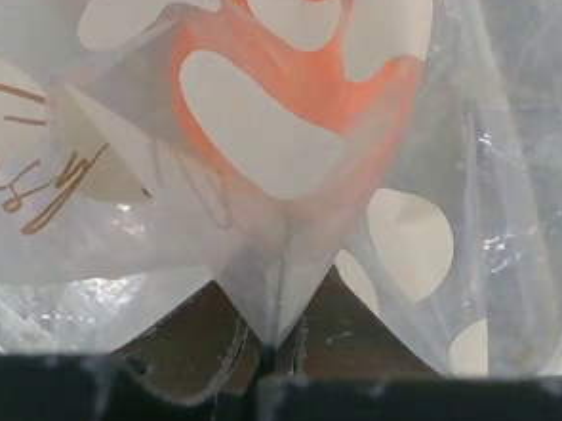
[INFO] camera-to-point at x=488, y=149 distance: 31.8 centimeters.
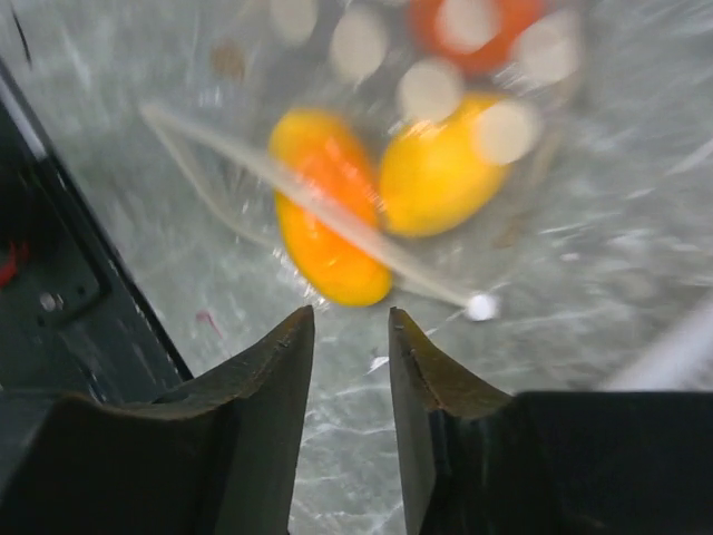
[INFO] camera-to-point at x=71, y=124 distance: 32.5 centimeters.
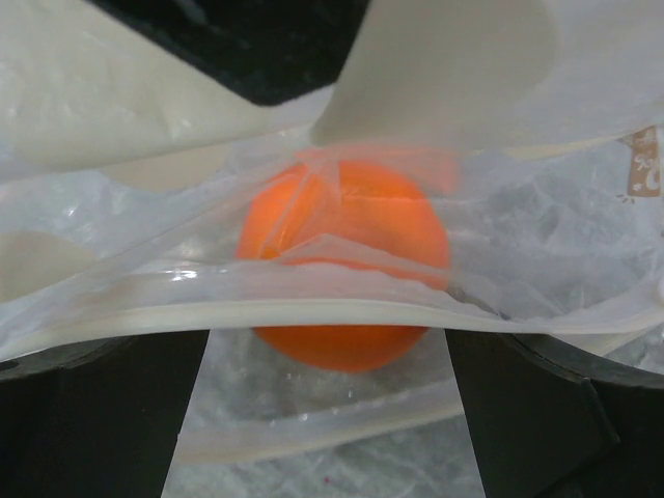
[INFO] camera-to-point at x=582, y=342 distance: 16.4 centimeters.
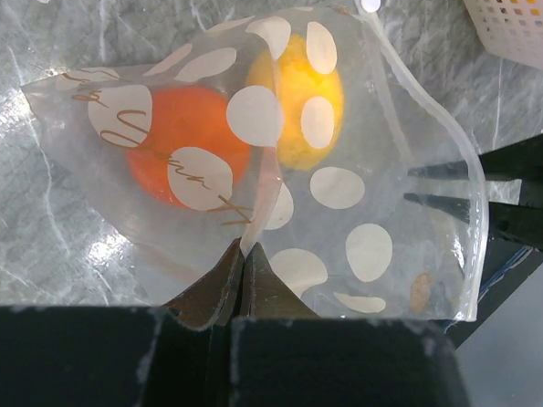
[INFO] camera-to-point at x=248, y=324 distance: 3.3 centimeters.
